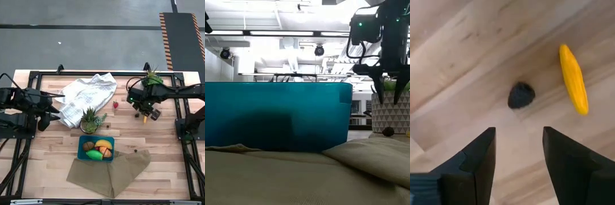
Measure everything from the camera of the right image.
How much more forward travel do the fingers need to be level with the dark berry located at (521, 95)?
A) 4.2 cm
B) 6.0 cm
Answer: B)
